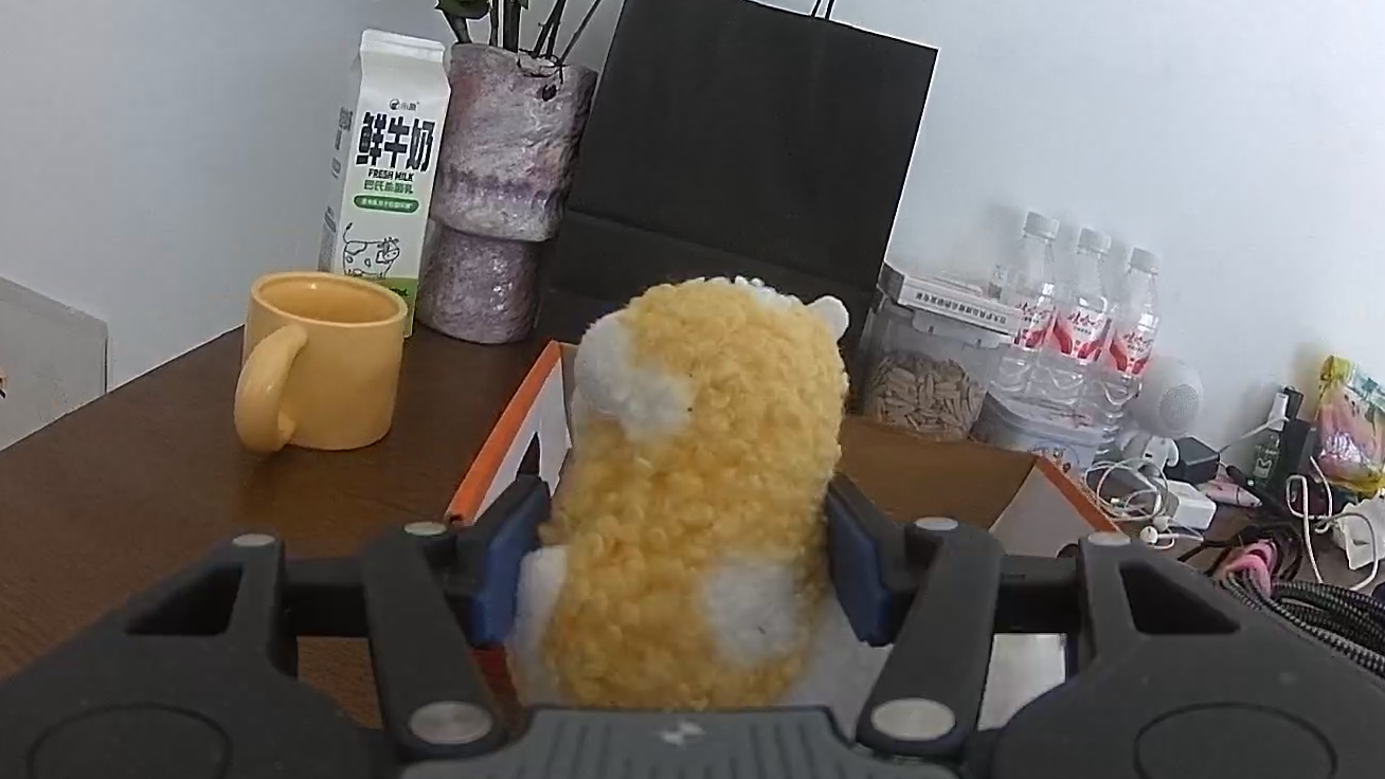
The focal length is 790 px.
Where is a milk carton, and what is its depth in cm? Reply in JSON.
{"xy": [382, 184], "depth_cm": 56.3}
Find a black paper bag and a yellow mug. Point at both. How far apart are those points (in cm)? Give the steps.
Black paper bag: pixel (742, 152), depth ≈ 61.0 cm
Yellow mug: pixel (324, 375), depth ≈ 38.9 cm
Offset across the image ≈ 28.3 cm
Depth offset = 61.0 - 38.9 = 22.1 cm
Distance = √(offset across the image² + depth offset²) = √(28.3² + 22.1²) = 35.9 cm
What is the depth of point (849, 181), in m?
0.604
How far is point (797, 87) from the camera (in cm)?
60.0
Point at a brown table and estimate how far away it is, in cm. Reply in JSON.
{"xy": [107, 491], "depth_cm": 29.4}
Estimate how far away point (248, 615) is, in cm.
7.4
